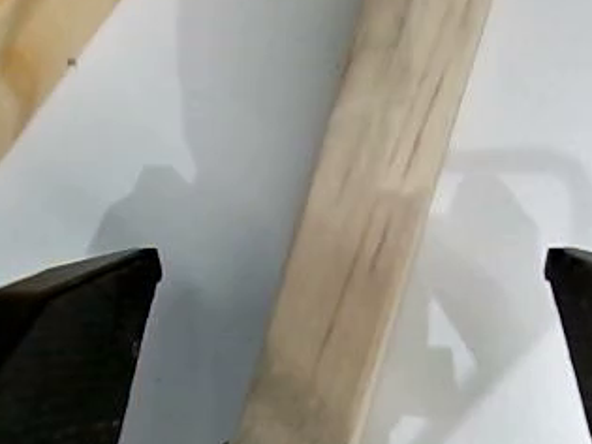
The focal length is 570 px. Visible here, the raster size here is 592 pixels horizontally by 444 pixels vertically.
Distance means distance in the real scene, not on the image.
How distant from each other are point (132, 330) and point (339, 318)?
3.4cm

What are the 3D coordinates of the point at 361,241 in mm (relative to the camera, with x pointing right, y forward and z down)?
(12, 103, 4)

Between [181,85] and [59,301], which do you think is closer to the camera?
[59,301]

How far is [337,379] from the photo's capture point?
0.100 m

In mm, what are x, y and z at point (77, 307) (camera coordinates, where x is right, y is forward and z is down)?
(-29, 81, 11)

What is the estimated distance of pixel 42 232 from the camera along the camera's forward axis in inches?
5.60

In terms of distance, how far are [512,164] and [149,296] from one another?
3.03 inches

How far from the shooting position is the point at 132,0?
5.65 inches

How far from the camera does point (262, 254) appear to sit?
12.4 cm

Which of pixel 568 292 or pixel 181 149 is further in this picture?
pixel 181 149

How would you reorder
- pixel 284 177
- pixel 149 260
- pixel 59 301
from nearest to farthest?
pixel 59 301, pixel 149 260, pixel 284 177

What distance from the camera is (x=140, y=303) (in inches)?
3.82

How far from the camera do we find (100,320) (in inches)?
3.45

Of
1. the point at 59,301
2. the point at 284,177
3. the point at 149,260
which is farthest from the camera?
the point at 284,177

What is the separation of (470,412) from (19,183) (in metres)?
0.116

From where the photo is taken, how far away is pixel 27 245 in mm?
143

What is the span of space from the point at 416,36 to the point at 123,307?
70 millimetres

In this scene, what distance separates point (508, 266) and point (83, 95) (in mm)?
106

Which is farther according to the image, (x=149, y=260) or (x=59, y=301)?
(x=149, y=260)

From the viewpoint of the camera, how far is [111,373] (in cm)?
9.0

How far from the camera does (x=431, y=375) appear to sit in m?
0.117

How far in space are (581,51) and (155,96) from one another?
9.6 cm

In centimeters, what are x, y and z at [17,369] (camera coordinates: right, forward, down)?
(-3.0, 6.7, 1.6)
